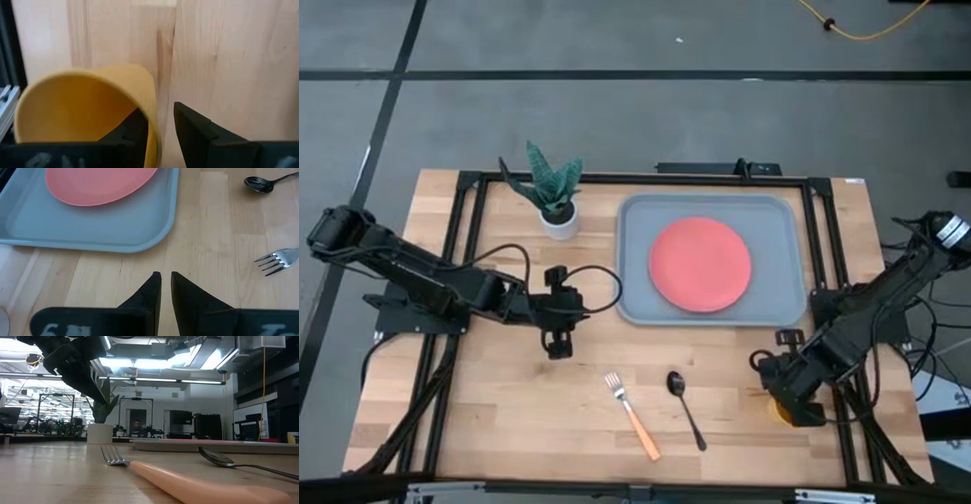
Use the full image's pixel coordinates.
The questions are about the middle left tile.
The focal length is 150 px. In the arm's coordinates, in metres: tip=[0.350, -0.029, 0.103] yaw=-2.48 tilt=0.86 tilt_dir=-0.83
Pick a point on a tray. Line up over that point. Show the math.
Tray: pixel (93, 227)
Going straight down, the gripper lands at: (166, 306)
Error right in the image: about -0.124 m
Error up in the image: about 0.138 m
Image right, in the arm's axes = (cos(yaw), sin(yaw)) = (cos(-2.48), sin(-2.48)) = (-0.789, -0.614)
Image up, in the arm's axes = (-sin(yaw), cos(yaw)) = (0.614, -0.789)
Move = error right * image right + error up * image up = -0.124 * (-0.789, -0.614) + 0.138 * (0.614, -0.789) = (0.183, -0.033) m
New position = tip + move = (0.350, -0.029) + (0.183, -0.033) = (0.533, -0.062) m
Distance to move = sqrt(0.183^2 + (-0.033)^2) = 0.186 m
Lined up before moving (within 0.02 m)? 0.186 >= 0.02, so no
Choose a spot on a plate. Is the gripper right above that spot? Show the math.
Plate: pixel (97, 185)
Going straight down, the gripper lands at: (166, 306)
Error right in the image: about -0.129 m
Error up in the image: about 0.238 m
Image right, in the arm's axes = (cos(yaw), sin(yaw)) = (cos(-2.48), sin(-2.48)) = (-0.789, -0.614)
Image up, in the arm's axes = (-sin(yaw), cos(yaw)) = (0.614, -0.789)
Move = error right * image right + error up * image up = -0.129 * (-0.789, -0.614) + 0.238 * (0.614, -0.789) = (0.248, -0.109) m
New position = tip + move = (0.350, -0.029) + (0.248, -0.109) = (0.598, -0.138) m
Distance to move = sqrt(0.248^2 + (-0.109)^2) = 0.271 m
Lined up (within 0.02 m)? 0.271 >= 0.02, so no
